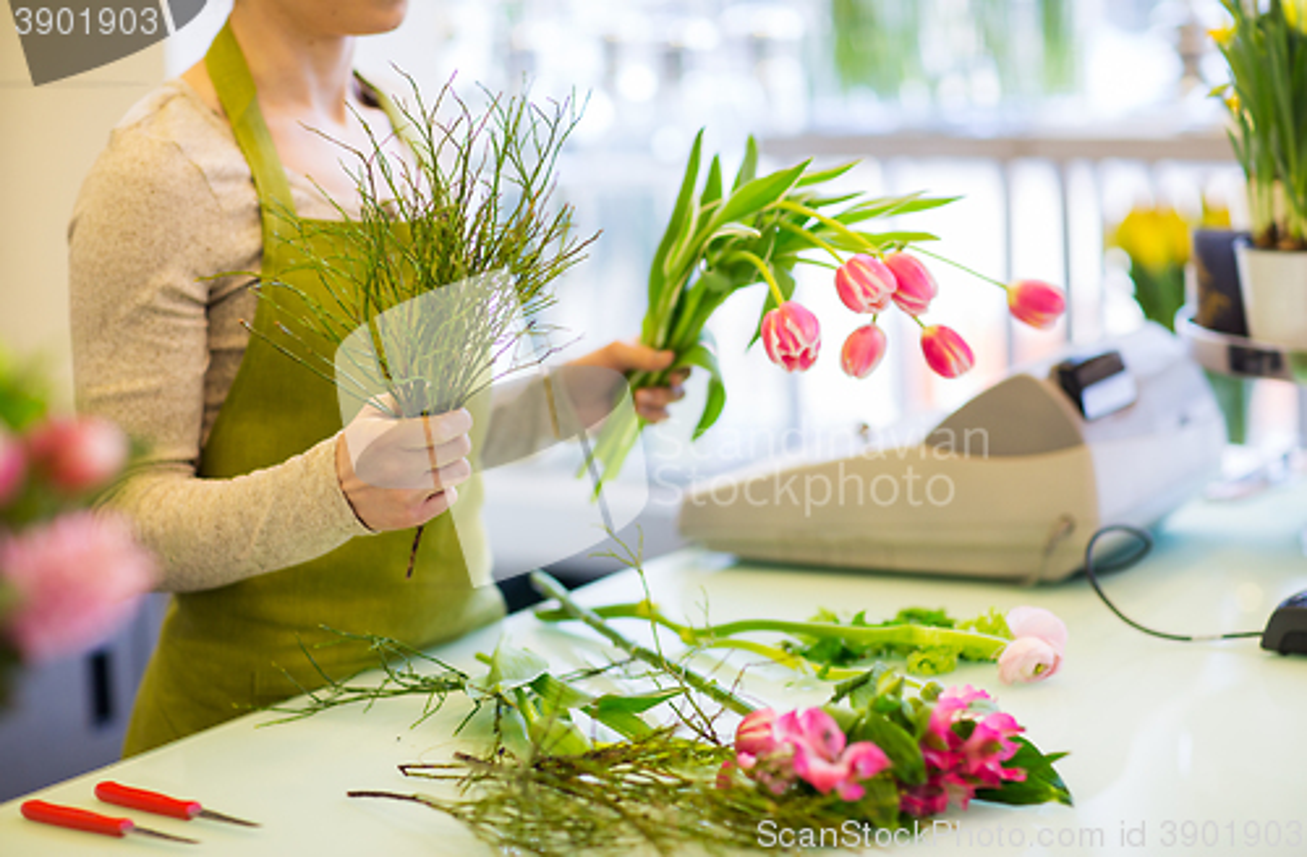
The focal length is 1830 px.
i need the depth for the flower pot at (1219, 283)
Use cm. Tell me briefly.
That's 182 centimeters.
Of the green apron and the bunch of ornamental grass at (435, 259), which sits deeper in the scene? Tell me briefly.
The green apron is deeper.
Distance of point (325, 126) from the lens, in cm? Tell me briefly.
Depth: 157 centimeters.
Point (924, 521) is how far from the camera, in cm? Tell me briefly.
Looks like 172 centimeters.
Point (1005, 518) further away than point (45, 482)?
Yes.
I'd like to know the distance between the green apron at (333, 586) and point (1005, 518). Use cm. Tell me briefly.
Looks like 62 centimeters.
